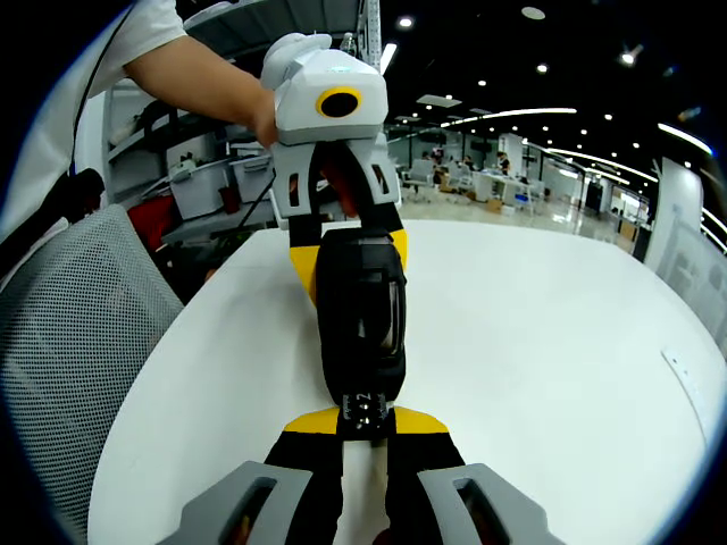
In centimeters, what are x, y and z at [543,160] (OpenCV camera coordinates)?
(413.7, -301.1, 392.4)

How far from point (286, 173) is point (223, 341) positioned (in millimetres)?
144

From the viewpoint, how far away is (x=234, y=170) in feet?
3.192

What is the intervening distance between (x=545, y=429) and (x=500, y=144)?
6167mm

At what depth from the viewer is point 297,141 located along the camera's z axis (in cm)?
13.5

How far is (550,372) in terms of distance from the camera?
13.9 cm

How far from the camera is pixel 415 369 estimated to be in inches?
6.10

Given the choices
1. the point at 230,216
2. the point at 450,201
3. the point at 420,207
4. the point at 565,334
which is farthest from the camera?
the point at 450,201

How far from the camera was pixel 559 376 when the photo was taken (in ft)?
0.442

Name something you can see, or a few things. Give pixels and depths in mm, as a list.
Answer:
- case (361, 307): 110 mm

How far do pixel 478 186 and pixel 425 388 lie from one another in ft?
15.300

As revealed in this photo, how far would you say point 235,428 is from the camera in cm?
10.9

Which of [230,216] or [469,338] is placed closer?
[469,338]

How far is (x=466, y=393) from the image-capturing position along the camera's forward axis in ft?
0.445

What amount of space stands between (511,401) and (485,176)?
4650 mm

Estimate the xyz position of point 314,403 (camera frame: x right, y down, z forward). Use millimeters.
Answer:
(-32, 70, 132)

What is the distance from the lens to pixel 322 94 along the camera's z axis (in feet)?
0.325

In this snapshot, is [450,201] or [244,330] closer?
[244,330]
